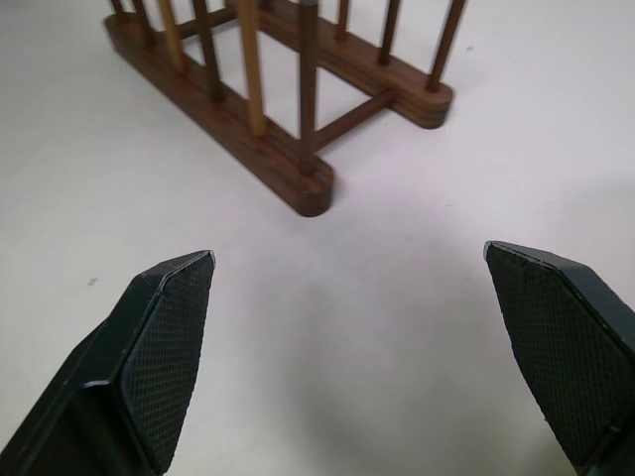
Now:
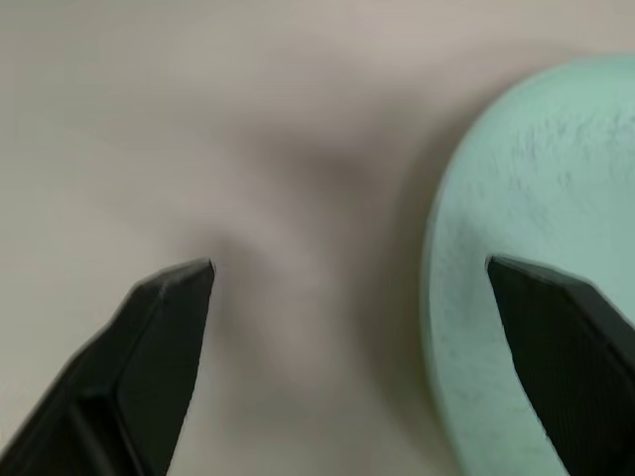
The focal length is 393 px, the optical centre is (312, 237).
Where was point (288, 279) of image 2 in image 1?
out of view
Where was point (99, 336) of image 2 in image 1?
on the gripper
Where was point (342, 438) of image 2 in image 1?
out of view
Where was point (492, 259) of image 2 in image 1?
on the gripper
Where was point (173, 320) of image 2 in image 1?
on the gripper
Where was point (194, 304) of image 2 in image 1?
on the gripper
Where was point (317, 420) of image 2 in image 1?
out of view
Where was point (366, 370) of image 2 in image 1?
out of view
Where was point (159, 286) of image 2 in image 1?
on the gripper
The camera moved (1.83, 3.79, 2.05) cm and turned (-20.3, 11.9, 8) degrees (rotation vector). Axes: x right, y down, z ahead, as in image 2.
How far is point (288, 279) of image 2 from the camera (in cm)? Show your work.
Same point in image 1: out of view, so can't triangulate
Depth ≈ 12.5 cm
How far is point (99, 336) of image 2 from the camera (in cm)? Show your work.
Same point in image 1: it moves with the camera, so can't triangulate
Depth ≈ 6.4 cm
